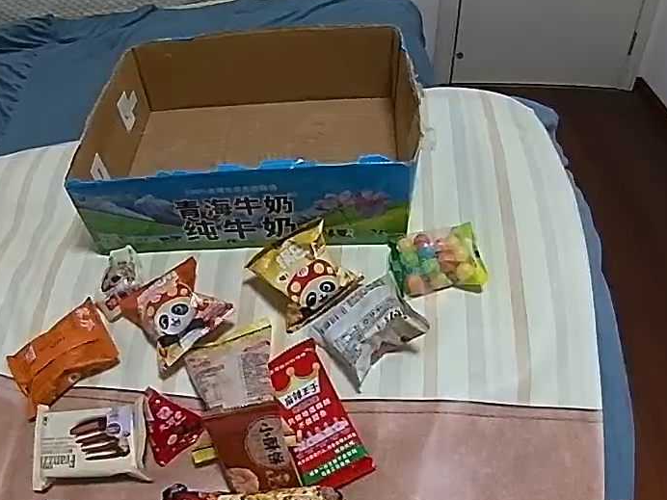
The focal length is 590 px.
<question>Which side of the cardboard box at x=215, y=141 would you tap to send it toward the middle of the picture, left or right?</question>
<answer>left</answer>
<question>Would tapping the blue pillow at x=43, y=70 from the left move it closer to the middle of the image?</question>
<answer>yes</answer>
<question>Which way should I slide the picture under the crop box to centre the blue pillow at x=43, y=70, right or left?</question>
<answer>right</answer>
